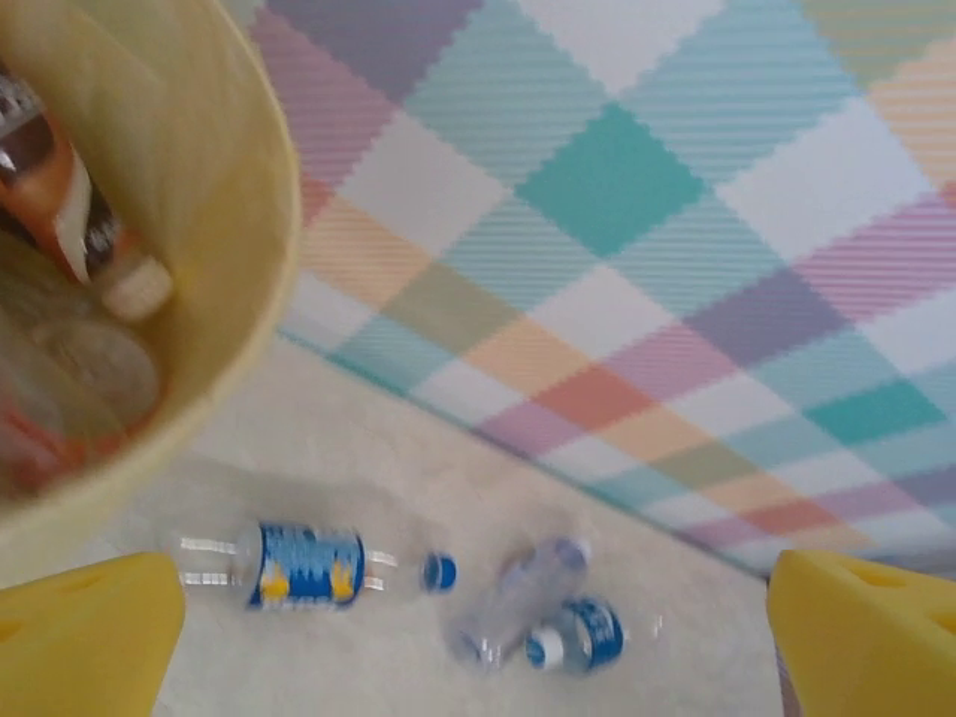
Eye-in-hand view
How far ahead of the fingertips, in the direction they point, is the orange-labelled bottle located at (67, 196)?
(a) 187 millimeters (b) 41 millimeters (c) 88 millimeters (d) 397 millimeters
(a)
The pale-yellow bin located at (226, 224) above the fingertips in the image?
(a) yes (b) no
(a)
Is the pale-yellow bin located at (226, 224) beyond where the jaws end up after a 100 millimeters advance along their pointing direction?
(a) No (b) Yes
(b)
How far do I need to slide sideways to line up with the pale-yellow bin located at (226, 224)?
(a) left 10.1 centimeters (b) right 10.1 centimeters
(a)
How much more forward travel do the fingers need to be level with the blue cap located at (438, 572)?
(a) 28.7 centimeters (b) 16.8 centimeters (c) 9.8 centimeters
(a)
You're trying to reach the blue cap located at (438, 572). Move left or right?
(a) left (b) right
(a)
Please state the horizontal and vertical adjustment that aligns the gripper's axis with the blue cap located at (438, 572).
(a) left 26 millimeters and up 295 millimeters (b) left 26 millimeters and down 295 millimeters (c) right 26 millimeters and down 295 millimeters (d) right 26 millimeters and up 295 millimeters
(b)
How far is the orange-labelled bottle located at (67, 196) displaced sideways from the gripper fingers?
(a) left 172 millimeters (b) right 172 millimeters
(a)
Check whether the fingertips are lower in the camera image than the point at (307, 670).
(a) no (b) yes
(a)
